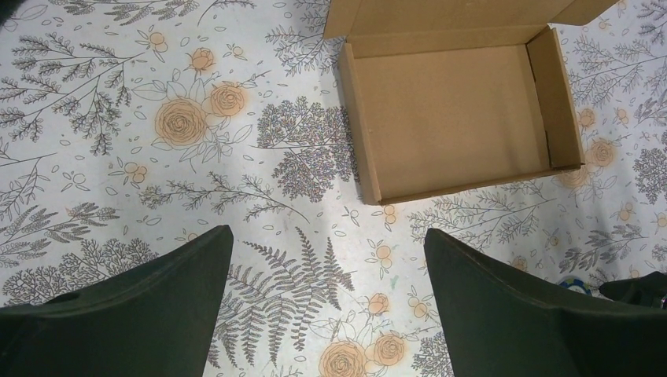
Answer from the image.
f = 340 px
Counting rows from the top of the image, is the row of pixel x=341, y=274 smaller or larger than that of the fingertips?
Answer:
larger
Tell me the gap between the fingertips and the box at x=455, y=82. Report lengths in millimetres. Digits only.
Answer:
237
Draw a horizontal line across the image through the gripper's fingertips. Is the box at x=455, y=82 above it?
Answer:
yes
